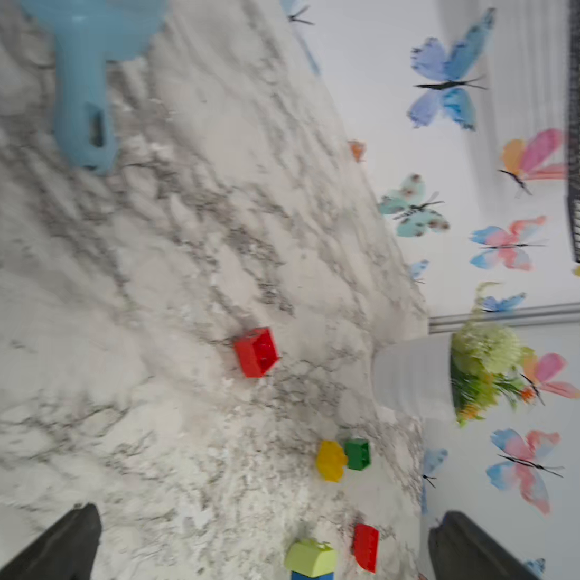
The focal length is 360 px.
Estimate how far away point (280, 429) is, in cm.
36.2
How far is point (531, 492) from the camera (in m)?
0.687
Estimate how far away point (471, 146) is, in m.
0.529
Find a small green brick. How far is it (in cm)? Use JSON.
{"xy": [312, 558], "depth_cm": 33.9}
